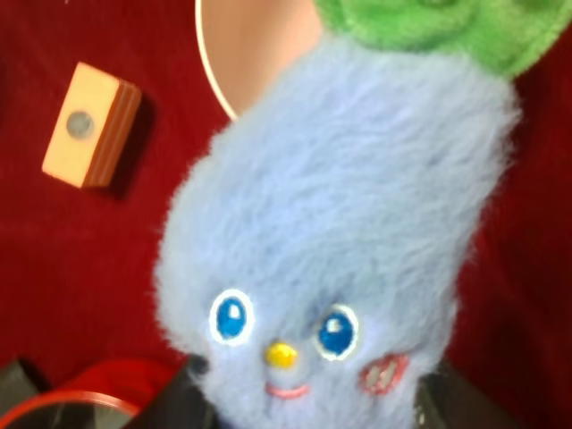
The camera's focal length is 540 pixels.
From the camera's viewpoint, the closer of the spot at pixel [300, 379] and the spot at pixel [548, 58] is the spot at pixel [300, 379].
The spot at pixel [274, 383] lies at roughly 80 mm from the camera.
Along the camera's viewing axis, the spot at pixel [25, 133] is 308 mm out.
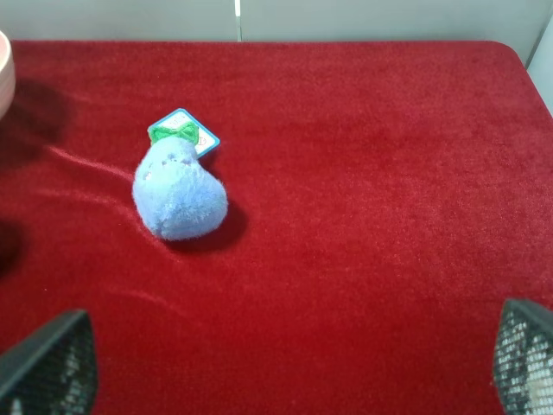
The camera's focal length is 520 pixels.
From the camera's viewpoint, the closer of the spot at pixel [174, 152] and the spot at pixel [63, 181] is the spot at pixel [174, 152].
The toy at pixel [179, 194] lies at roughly 371 mm from the camera.
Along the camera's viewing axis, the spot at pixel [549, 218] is 407 mm out.
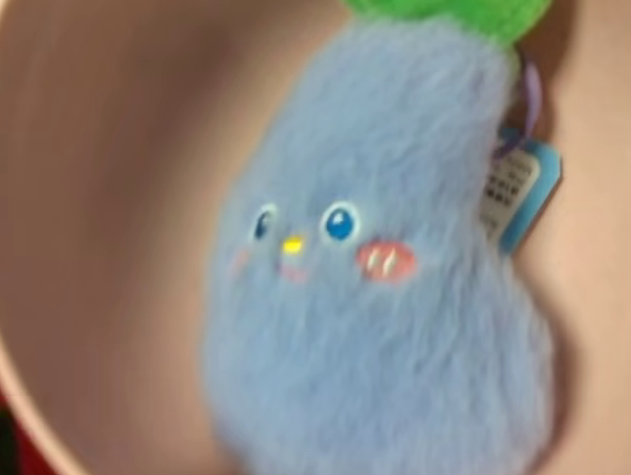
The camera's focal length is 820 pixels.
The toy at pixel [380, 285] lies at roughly 172 mm from the camera.
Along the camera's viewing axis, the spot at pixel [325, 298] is 175 mm out.
